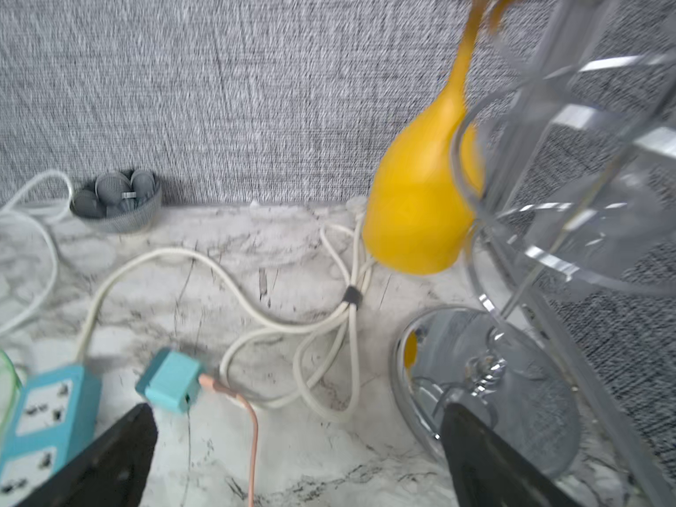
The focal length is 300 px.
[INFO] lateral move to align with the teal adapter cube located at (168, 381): 0.114 metres to the left
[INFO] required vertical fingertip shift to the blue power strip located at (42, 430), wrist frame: 0.125 metres down
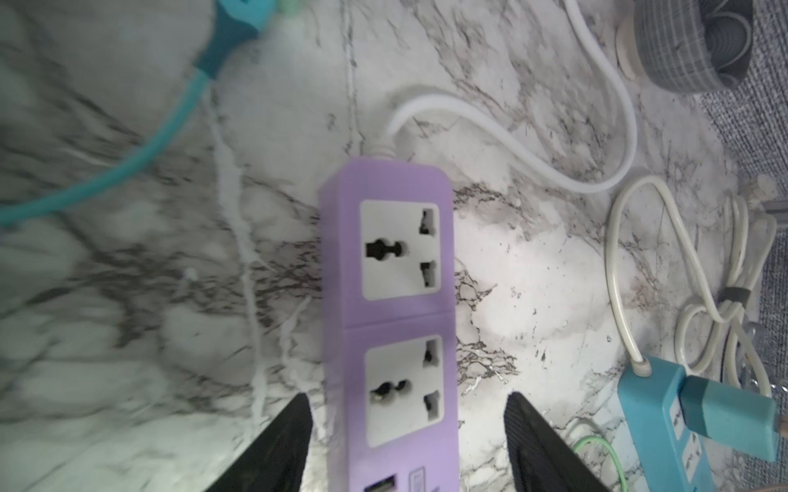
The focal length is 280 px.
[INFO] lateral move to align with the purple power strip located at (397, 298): 0.002 metres to the left
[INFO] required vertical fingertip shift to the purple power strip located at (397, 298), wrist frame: 0.032 metres up
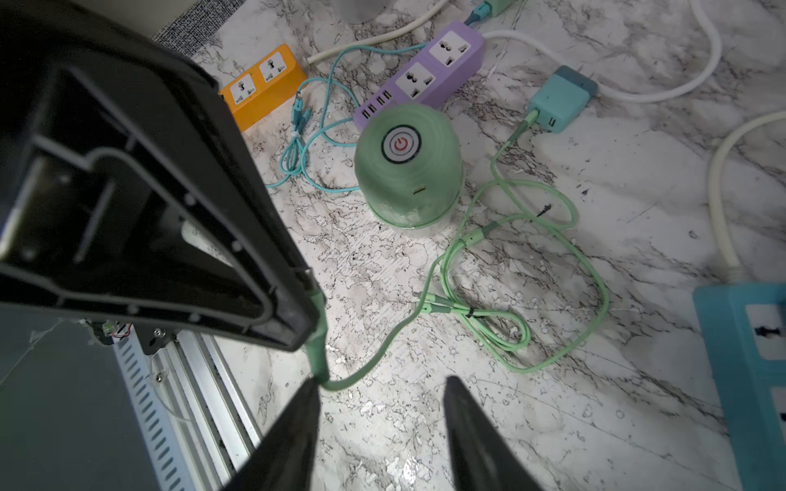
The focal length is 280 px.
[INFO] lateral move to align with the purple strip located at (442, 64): 0.063 metres to the right
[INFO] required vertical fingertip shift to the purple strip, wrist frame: 0.112 metres up
